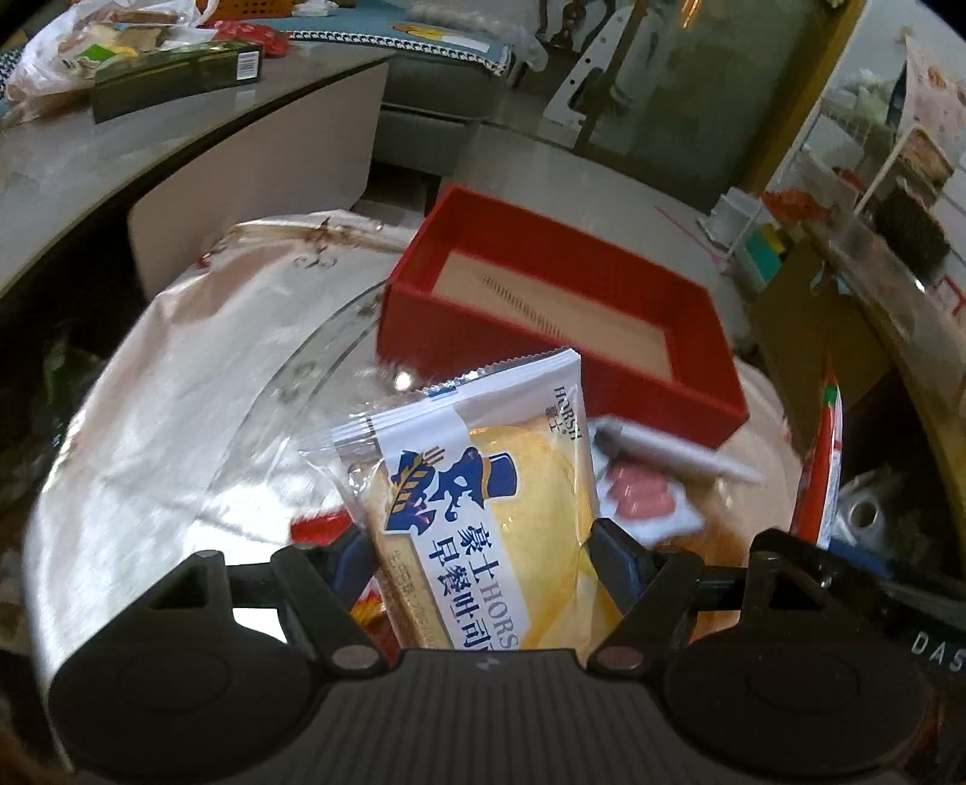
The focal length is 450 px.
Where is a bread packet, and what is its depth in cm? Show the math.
Location: (471, 483)
Endpoints: (370, 532), (596, 500)
Apparent size = sqrt((596 - 370)^2 + (532 - 500)^2) = 228 px
Real size ≈ 7.1 cm
Distance = focal length * real size / apparent size = 450 * 7.1 / 228 = 14.0 cm
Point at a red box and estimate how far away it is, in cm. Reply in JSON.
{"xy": [444, 339], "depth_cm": 29.7}
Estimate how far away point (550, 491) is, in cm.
13.7
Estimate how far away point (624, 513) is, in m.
0.286
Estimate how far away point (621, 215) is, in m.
1.335
